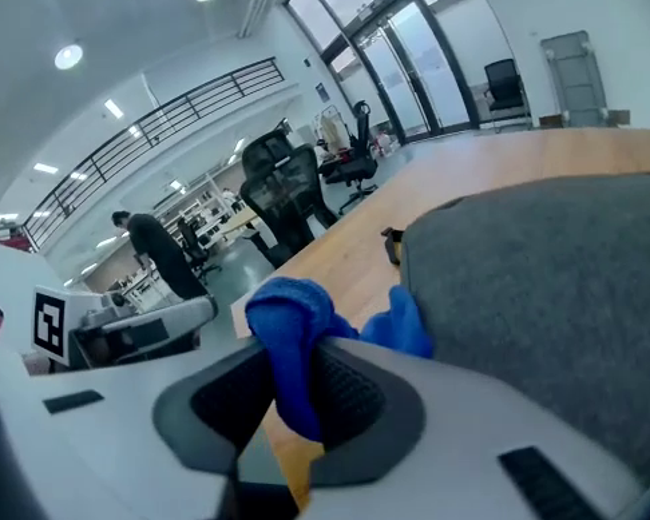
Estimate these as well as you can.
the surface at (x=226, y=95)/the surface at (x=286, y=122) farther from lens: surface at (x=286, y=122)
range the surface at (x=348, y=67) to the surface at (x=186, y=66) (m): 4.1
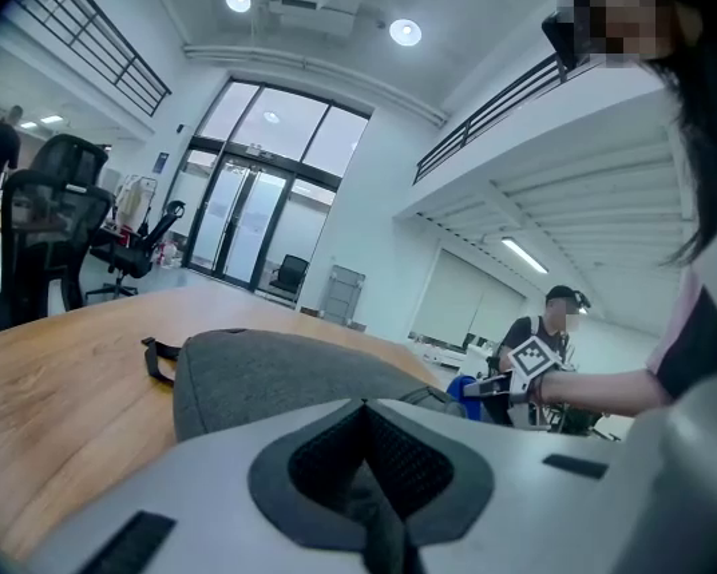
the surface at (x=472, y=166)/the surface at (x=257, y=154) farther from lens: surface at (x=257, y=154)
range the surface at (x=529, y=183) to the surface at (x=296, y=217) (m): 3.8
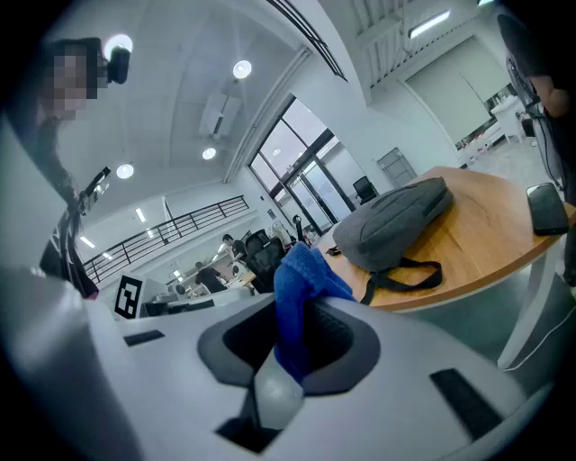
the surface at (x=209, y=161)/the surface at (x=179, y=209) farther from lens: surface at (x=209, y=161)
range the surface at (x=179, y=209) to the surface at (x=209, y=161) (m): 2.7
